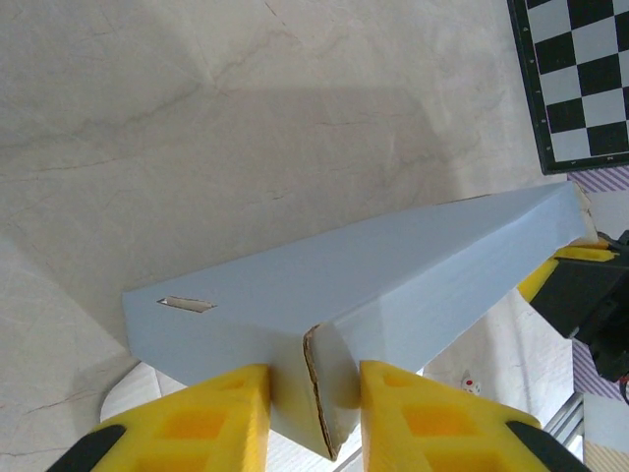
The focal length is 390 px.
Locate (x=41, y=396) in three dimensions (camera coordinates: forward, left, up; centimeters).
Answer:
(15.6, 10.9, -6.5)

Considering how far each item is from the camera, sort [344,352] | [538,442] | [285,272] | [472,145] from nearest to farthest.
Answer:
[538,442], [344,352], [285,272], [472,145]

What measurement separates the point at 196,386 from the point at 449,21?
0.423 metres

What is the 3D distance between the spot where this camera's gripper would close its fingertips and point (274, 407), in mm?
11

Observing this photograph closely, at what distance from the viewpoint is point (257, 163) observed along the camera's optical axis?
0.748 feet

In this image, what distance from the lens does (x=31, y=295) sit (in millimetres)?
155

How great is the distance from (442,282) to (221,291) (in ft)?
0.259

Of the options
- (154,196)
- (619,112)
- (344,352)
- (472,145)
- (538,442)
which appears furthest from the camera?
(619,112)

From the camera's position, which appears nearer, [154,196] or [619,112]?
[154,196]

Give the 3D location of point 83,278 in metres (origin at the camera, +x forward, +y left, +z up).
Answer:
(0.167, 0.098, -0.018)

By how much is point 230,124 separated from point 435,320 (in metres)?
0.155

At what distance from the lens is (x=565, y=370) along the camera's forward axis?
2.012ft

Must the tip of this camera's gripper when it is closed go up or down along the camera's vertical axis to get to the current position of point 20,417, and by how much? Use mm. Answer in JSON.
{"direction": "down", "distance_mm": 36}

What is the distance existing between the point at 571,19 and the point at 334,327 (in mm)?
539

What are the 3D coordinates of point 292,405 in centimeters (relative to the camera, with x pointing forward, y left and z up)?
(8.9, 0.4, -3.9)

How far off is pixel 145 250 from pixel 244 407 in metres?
0.136

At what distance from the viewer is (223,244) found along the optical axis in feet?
0.697

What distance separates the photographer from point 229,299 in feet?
0.426

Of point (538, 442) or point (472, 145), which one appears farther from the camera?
point (472, 145)

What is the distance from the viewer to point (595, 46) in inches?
17.45

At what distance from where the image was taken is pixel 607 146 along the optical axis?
485 millimetres

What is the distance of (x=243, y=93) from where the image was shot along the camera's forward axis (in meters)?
0.222

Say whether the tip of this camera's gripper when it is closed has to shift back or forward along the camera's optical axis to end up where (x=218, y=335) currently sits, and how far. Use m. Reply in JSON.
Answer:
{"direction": "forward", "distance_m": 0.020}

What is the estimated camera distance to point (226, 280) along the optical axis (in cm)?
16.3

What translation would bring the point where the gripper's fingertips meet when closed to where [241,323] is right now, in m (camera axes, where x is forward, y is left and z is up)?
(0.009, 0.019, 0.013)

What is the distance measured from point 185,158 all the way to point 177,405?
0.151 meters

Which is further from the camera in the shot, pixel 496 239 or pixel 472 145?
pixel 472 145
